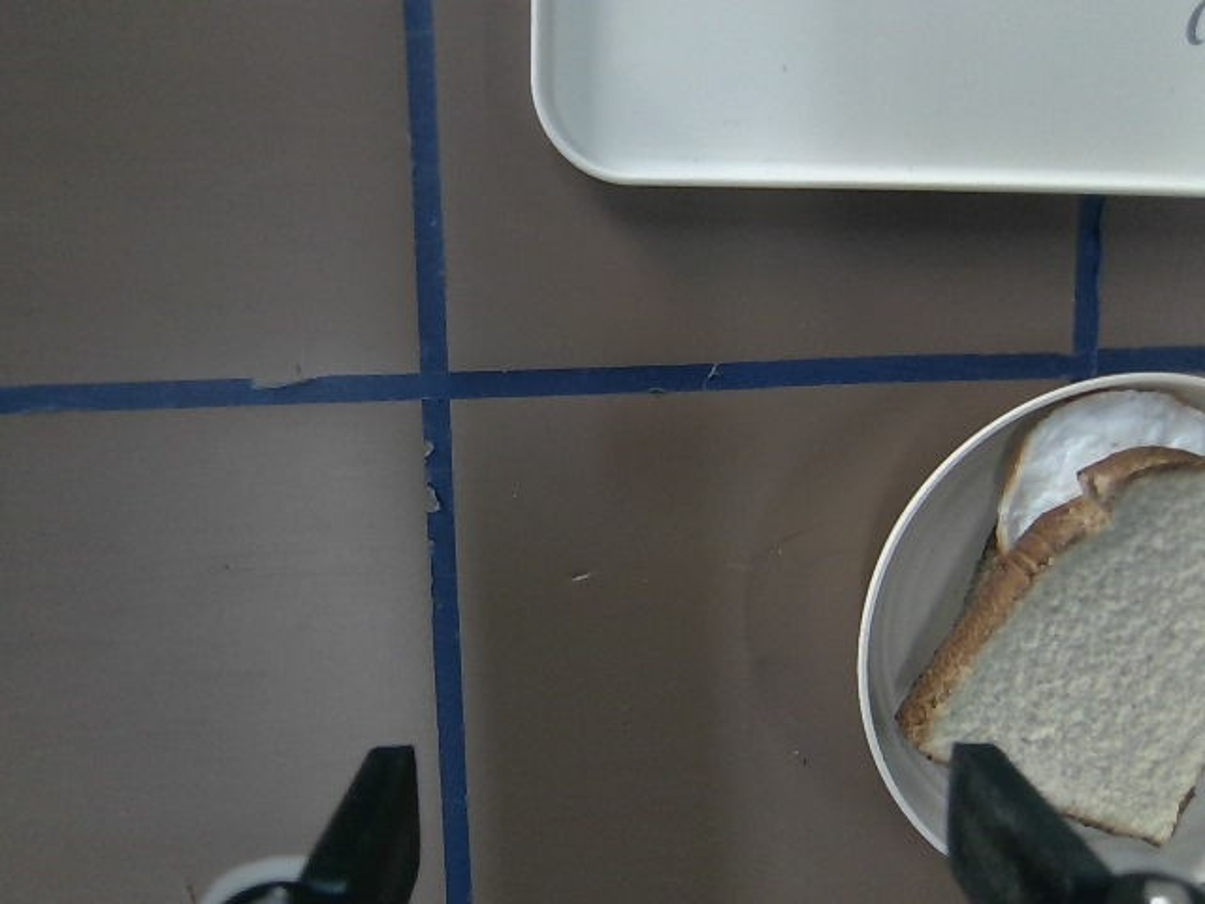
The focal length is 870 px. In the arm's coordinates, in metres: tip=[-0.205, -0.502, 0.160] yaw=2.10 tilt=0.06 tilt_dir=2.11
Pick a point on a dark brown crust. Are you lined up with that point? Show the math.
Dark brown crust: pixel (1077, 518)
Where the gripper would land: (618, 559)
Error right in the picture ≈ 0.147 m
Error up in the picture ≈ 0.020 m
Picture right, in the arm's axes = (cos(yaw), sin(yaw)) = (cos(2.10), sin(2.10)) = (-0.505, 0.863)
Picture up, in the arm's axes = (-sin(yaw), cos(yaw)) = (-0.863, -0.505)
Move = error right * picture right + error up * picture up = 0.147 * (-0.505, 0.863) + 0.020 * (-0.863, -0.505) = (-0.091, 0.117) m
Target = tip + move = (-0.205, -0.502) + (-0.091, 0.117) = (-0.296, -0.385) m
Length of the move = sqrt((-0.091)^2 + 0.117^2) = 0.148 m
Lined up (within 0.02 m)? 0.148 >= 0.02, so no
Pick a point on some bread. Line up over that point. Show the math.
Bread: pixel (1068, 663)
Where the gripper would land: (618, 559)
Error right in the picture ≈ 0.152 m
Error up in the picture ≈ -0.032 m
Picture right, in the arm's axes = (cos(yaw), sin(yaw)) = (cos(2.10), sin(2.10)) = (-0.505, 0.863)
Picture up, in the arm's axes = (-sin(yaw), cos(yaw)) = (-0.863, -0.505)
Move = error right * picture right + error up * picture up = 0.152 * (-0.505, 0.863) + (-0.032) * (-0.863, -0.505) = (-0.049, 0.147) m
Target = tip + move = (-0.205, -0.502) + (-0.049, 0.147) = (-0.254, -0.355) m
Length of the move = sqrt((-0.049)^2 + 0.147^2) = 0.155 m
Lined up already (within 0.02 m)? 0.155 >= 0.02, so no
